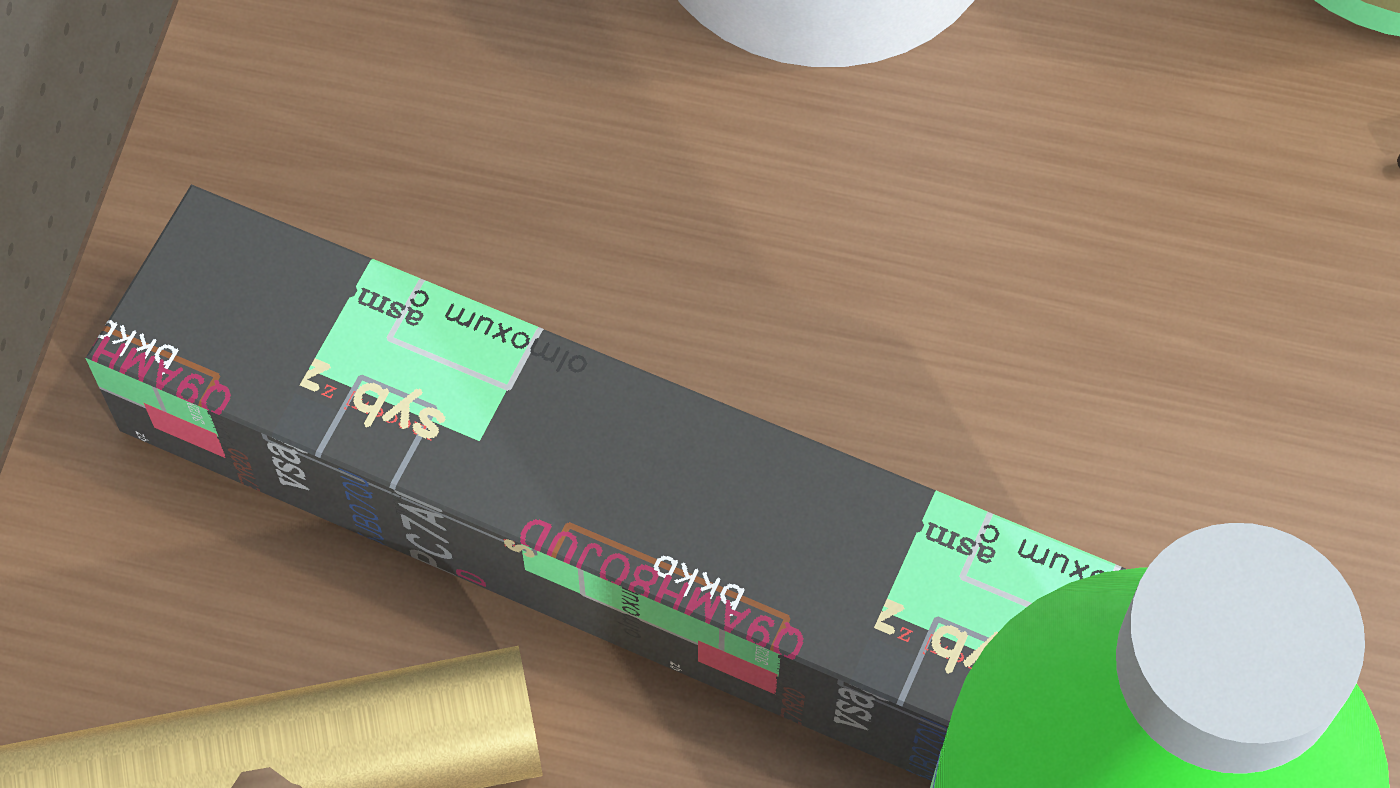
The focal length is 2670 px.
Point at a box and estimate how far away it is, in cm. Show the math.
Pixel: (568, 479)
Endpoints: (543, 613), (643, 370)
Apparent size = √((643 - 543)² + (613 - 370)²) = 263 px
Actual size ≈ 5.6 cm
Depth = focal length × actual size / apparent size = 2670 × 5.6 / 263 = 56.9 cm
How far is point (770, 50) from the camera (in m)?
0.62
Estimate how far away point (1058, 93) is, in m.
0.62
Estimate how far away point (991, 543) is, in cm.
52.9
